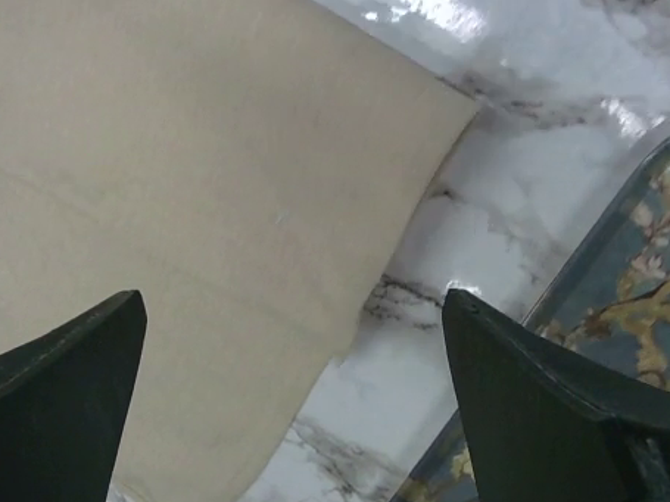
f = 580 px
Pixel (40, 74) is at a depth of 0.32 meters.
Pixel (24, 421) and pixel (180, 333) differ in depth, and the closer of them is pixel (24, 421).
When pixel (19, 423) and pixel (351, 358) are compared by camera distance, the farther is pixel (351, 358).
